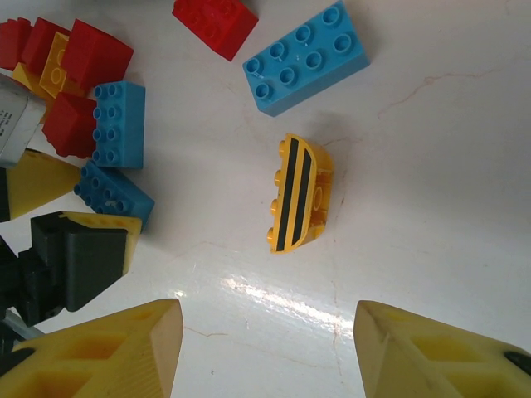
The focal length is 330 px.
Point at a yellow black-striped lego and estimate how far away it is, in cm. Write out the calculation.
Pixel: (303, 180)
Edges: (294, 249), (308, 142)
Size in the image = √((308 - 294)² + (249 - 142)²) = 108 px
Actual size ≈ 5.4 cm
Depth = focal length · actual size / size in the image = 330 · 5.4 / 108 = 16.5 cm
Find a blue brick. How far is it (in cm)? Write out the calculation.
Pixel: (321, 53)
Edges: (250, 89), (355, 32)
Size in the image = √((355 - 250)² + (89 - 32)²) = 119 px
Actual size ≈ 6.2 cm
Depth = focal length · actual size / size in the image = 330 · 6.2 / 119 = 17.2 cm
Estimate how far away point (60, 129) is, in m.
0.252
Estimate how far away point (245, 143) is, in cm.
21.3
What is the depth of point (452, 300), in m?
0.162
